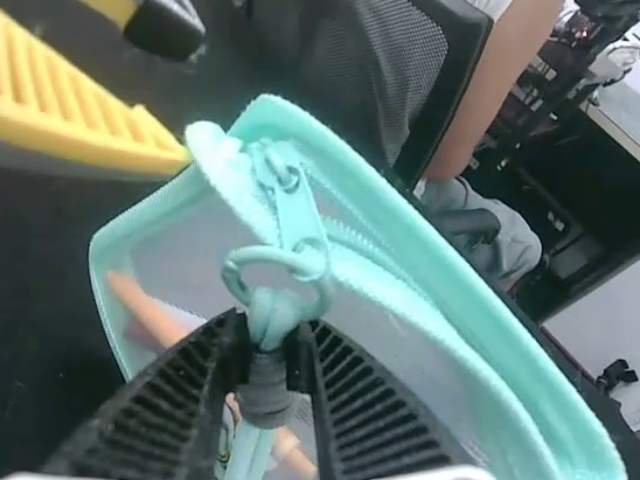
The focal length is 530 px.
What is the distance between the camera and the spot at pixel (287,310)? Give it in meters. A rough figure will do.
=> 0.12 m
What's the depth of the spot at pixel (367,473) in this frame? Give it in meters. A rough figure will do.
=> 0.08 m
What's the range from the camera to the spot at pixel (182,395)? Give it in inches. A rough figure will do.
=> 4 in
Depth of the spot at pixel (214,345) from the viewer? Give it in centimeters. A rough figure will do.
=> 11 cm
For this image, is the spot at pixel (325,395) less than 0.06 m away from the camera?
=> Nope
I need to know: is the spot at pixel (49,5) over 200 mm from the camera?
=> Yep
